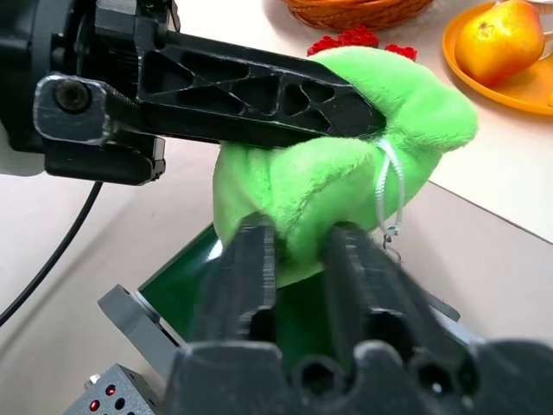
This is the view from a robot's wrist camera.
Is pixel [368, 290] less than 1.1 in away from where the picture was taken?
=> no
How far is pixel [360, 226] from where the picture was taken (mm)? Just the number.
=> 98
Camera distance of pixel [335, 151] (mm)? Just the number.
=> 91
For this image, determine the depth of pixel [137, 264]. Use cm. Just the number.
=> 25.3
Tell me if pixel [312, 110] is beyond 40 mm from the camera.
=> yes
